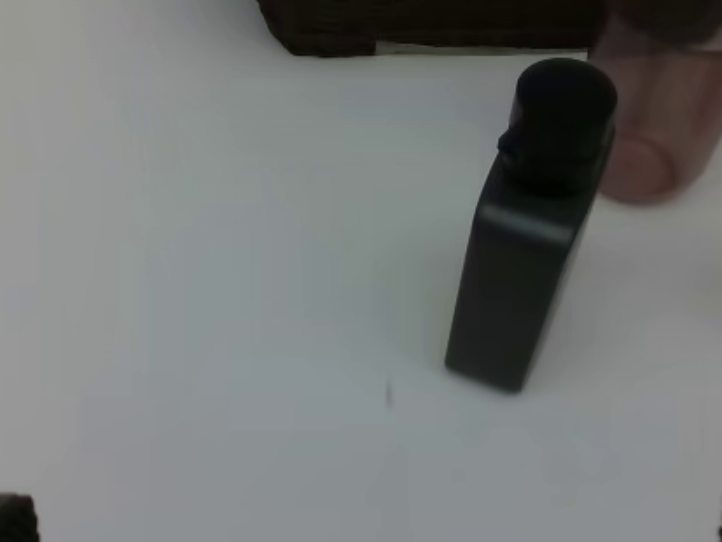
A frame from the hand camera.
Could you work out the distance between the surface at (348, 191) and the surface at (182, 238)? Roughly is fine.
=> Roughly 3 inches.
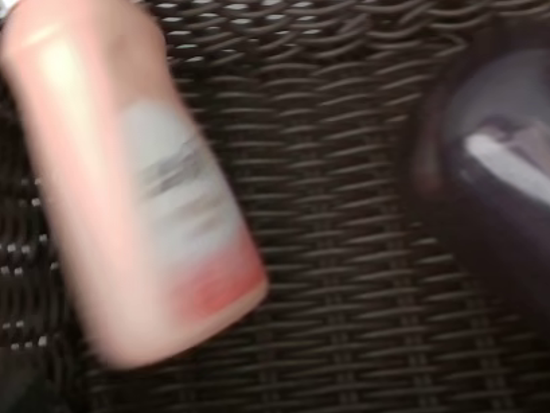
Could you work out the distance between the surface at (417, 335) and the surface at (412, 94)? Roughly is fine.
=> Roughly 3 inches.
